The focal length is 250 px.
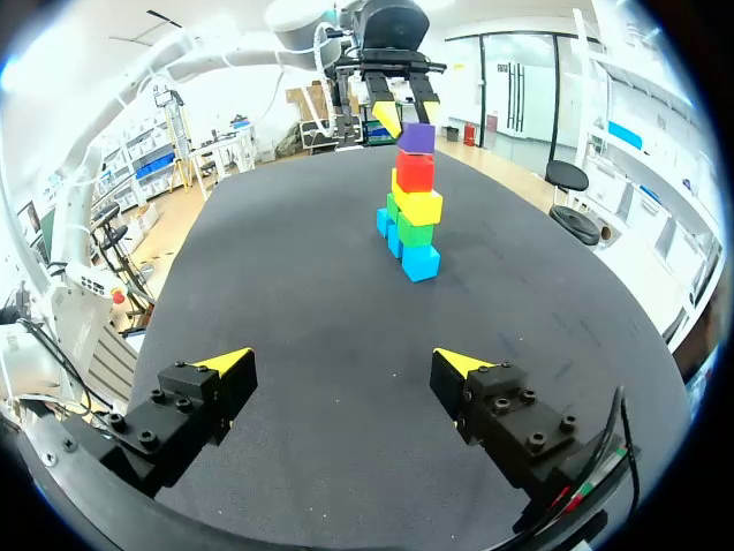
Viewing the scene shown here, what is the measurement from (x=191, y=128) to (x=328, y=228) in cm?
433.6

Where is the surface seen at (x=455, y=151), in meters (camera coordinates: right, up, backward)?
(1.489, 2.015, -3.448)

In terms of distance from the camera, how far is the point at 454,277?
0.262m

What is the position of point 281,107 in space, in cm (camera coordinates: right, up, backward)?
(-133.0, 269.2, -305.2)

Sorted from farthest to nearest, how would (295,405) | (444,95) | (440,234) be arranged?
(444,95)
(440,234)
(295,405)

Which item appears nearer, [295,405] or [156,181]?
[295,405]

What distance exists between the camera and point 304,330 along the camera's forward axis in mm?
218

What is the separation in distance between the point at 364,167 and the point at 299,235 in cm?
30.7

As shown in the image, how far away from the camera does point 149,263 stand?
1.589 meters

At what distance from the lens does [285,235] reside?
34.0 centimetres

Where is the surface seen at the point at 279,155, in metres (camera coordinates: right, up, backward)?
(-1.415, 1.974, -3.457)

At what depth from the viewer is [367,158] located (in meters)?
0.608

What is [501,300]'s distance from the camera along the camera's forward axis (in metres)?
0.232

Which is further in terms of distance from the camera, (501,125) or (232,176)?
(501,125)

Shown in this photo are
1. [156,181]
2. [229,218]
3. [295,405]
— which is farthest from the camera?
[156,181]

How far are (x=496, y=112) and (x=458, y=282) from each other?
15.180 ft

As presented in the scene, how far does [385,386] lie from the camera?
17.5 cm

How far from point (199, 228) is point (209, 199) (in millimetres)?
162

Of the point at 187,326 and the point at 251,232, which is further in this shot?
the point at 251,232

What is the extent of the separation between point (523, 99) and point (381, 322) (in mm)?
4464

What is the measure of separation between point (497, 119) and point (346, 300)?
4.689 m

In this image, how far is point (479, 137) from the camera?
369.8 centimetres

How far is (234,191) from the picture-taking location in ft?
1.665
